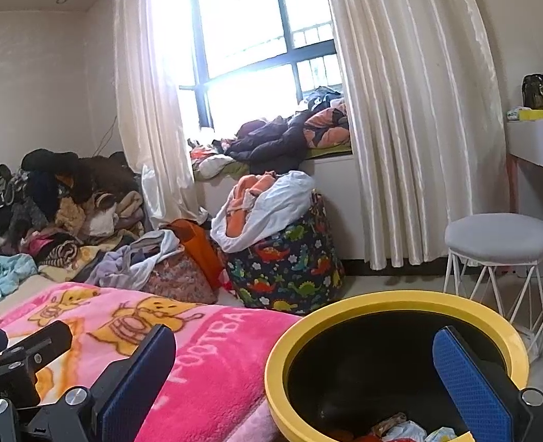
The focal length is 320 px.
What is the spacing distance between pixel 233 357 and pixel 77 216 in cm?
163.7

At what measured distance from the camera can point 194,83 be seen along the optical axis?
2.66 m

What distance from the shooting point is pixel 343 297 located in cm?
144.3

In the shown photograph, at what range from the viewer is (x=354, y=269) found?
1.62 metres

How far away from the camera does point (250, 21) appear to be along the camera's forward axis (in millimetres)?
2306

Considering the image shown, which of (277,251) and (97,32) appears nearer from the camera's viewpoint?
(277,251)

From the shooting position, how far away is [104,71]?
228.3cm

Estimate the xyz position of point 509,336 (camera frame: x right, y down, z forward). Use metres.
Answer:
(0.244, 0.118, 0.246)

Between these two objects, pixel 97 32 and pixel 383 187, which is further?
pixel 97 32

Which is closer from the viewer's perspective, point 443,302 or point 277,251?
point 443,302

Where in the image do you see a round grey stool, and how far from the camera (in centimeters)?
(502, 238), 67.0 centimeters

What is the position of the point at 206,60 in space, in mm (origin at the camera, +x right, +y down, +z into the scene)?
(-619, -1461, 2608)

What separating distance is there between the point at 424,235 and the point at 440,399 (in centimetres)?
106.8

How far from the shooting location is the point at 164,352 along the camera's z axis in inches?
4.00

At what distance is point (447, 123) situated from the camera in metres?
1.14

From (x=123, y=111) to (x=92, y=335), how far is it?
1913 millimetres

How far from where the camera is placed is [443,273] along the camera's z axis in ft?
4.54

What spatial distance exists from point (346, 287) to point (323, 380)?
1220 mm

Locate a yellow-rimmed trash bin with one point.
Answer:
(396, 311)
